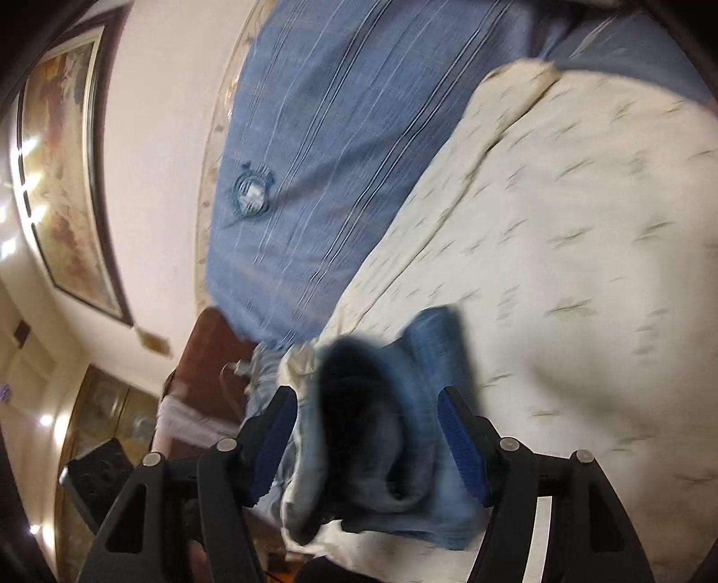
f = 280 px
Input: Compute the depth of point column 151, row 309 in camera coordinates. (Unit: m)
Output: About 1.327m.
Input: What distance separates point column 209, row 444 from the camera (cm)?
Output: About 87.6cm.
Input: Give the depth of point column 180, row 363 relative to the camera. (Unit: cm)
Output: About 103.3cm.
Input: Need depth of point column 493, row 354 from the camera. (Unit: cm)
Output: About 17.5cm.
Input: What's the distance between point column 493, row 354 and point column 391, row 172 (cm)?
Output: About 34.5cm.
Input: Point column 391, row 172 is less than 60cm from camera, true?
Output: Yep.
